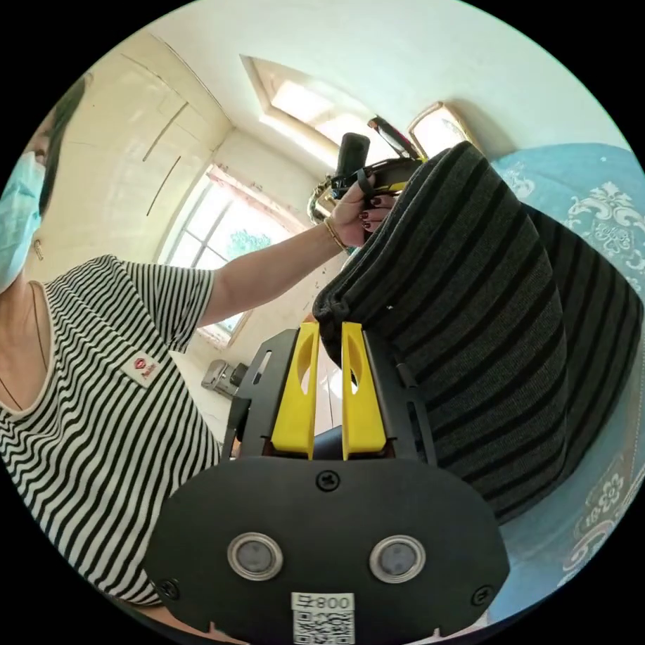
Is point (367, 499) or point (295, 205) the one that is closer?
point (367, 499)

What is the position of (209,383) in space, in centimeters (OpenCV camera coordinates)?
(-220.1, 116.4, 334.2)

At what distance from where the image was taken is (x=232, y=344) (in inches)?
145.21

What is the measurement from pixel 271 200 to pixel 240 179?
0.677 m

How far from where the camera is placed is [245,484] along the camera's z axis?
0.040m

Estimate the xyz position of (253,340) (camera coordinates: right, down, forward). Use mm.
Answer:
(-1337, 347, 3669)

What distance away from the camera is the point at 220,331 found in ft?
12.273

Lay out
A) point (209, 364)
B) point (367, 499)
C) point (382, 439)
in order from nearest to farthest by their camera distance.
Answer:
point (367, 499)
point (382, 439)
point (209, 364)

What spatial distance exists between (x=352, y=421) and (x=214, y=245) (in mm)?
3974

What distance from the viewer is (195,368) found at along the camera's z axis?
350.9cm

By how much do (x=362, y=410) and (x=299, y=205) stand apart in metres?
3.311

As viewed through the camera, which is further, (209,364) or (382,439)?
(209,364)

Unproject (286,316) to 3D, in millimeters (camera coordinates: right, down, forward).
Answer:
(-648, -104, 3510)

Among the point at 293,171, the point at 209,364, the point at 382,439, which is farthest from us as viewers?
the point at 209,364

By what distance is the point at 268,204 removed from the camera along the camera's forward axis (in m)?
2.731

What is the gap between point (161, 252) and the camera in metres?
2.936

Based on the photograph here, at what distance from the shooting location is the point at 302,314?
3491 millimetres

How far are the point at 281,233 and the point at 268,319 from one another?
153.6 centimetres

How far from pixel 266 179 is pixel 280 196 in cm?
39.5

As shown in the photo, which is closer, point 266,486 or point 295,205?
point 266,486

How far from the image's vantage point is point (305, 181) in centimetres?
262.9

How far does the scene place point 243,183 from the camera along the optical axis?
256.3 centimetres

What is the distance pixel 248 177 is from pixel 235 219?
754mm
